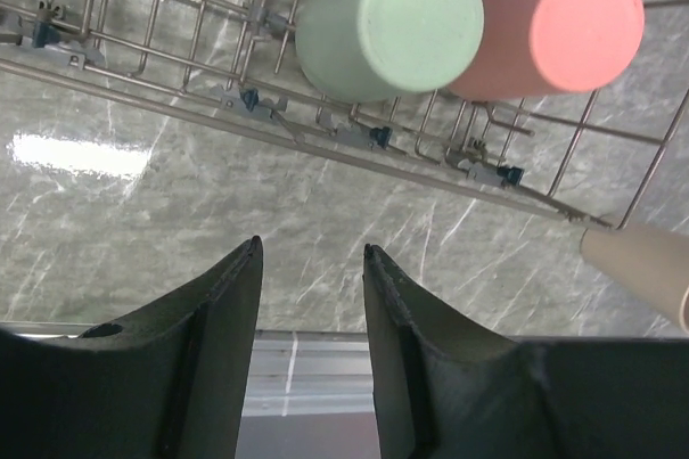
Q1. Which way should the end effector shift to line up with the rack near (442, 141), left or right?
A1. right

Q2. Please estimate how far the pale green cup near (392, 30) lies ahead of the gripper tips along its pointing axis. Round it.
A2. approx. 10 cm

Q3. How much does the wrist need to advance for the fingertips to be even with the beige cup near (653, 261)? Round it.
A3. approx. 14 cm

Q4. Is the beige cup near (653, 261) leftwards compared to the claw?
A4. no

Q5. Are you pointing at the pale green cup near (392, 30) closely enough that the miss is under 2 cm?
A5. no

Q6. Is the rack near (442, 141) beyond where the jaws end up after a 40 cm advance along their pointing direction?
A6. no

